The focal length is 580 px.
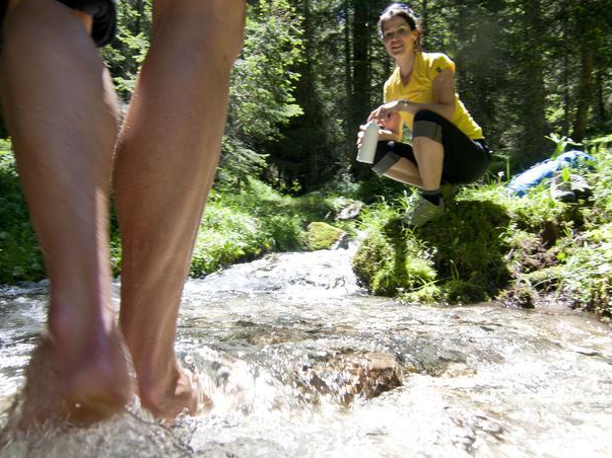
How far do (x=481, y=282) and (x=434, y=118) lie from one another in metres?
1.37

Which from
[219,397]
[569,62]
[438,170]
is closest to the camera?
[219,397]

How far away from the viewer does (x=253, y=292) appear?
4124 mm

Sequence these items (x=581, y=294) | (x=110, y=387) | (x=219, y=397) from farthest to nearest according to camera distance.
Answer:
(x=581, y=294) > (x=219, y=397) > (x=110, y=387)

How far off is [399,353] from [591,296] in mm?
1542

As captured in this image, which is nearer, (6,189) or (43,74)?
(43,74)

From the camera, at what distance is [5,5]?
1.06 meters

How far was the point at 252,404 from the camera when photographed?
1.26 metres

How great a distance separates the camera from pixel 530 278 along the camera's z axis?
3496 millimetres

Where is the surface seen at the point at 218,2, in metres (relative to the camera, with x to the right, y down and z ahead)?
(-0.16, -0.42, 1.09)

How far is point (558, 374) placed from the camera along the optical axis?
1.71 metres

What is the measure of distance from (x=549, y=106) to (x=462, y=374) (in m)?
17.2

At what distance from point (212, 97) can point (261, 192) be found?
15.6 meters

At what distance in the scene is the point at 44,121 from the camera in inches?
35.1

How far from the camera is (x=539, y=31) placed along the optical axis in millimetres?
15078

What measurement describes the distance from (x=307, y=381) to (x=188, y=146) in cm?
78

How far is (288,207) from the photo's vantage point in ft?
48.6

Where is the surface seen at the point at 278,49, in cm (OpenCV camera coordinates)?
(-62, -403, 1311)

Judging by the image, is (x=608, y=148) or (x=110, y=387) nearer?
(x=110, y=387)

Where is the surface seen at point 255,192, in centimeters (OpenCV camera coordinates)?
(-137, -99, 1560)

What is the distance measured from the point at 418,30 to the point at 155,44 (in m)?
4.24

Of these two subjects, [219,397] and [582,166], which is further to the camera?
[582,166]

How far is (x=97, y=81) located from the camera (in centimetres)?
97
